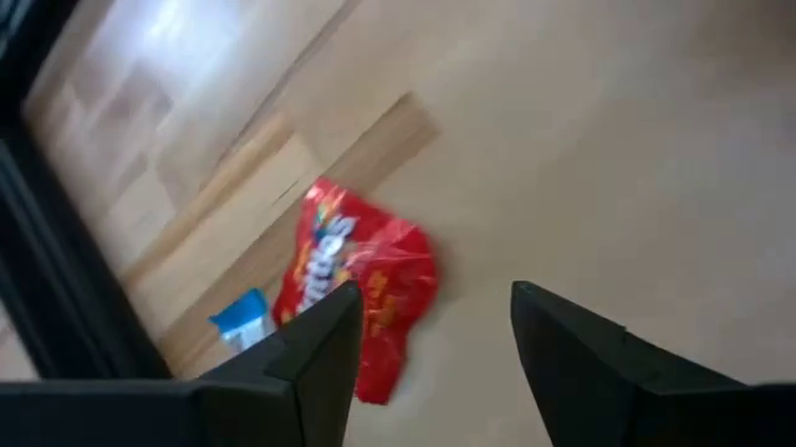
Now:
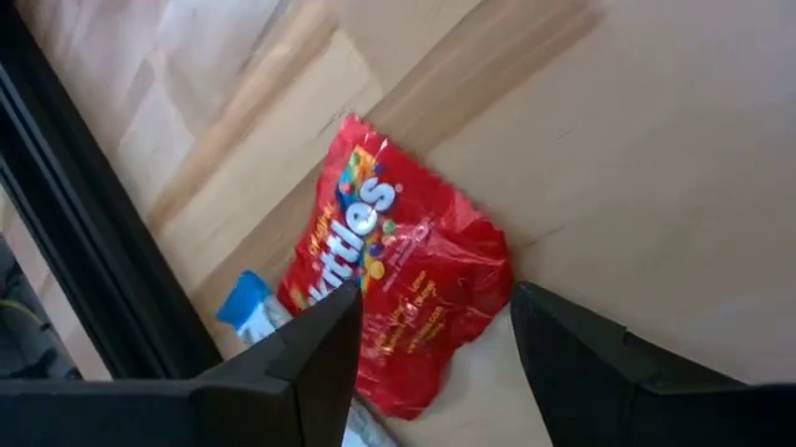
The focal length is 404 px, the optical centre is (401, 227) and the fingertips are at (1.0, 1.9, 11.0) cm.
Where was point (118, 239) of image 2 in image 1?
[94, 296]
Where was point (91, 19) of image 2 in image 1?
[96, 124]
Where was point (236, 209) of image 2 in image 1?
[207, 262]
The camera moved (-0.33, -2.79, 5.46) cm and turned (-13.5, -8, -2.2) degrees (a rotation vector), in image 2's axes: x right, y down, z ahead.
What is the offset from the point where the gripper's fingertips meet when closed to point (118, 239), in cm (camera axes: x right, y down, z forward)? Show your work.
Same point in image 1: (94, 296)
Lens distortion: small
With the camera's turn undone = (94, 296) rotated by (13.5, 8, 2.2) degrees = (177, 188)
Disparity in x = 177 - 118 = 59 px
Pixels from centre = 177 - 401 = -224 px
Depth = (focal length * move right - pixels from centre * move ahead) / disparity = (404 * (-0.33) - (-224) * 5.46) / 59 = (-133.32 - (-1223.04)) / 59 = 1089.72 / 59 = 18.5 cm
Right of the camera = (x - centre x) * depth / focal length = (118 - 401) * 18.5 / 404 = -13.0 cm
Down from the camera = (y - centre y) * depth / focal length = (239 - 227) * 18.5 / 404 = 0.5 cm
From the fingertips = (right, down, depth) - fingertips = (-13.0, 0.5, 18.5) - (1.0, 1.9, 11.0) = (-14.0, -1.4, 7.5) cm
Would the fingertips close on that exact spot? no
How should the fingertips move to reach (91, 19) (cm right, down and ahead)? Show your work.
Same point in image 1: (96, 124)
Lens distortion: small
With the camera's turn undone = (96, 124) rotated by (13.5, 8, 2.2) degrees = (160, 18)
Disparity in x = 160 - 91 = 69 px
Pixels from centre = 160 - 401 = -241 px
Depth = (focal length * move right - pixels from centre * move ahead) / disparity = (404 * (-0.33) - (-241) * 5.46) / 69 = (-133.32 - (-1315.86)) / 69 = 1182.54 / 69 = 17.1 cm
Right of the camera ≈ -13.3 cm
Down from the camera ≈ -8.9 cm
From the fingertips = (right, down, depth) - fingertips = (-13.3, -8.9, 17.1) - (1.0, 1.9, 11.0) = (-14.3, -10.8, 6.1) cm
Would the fingertips close on that exact spot? no
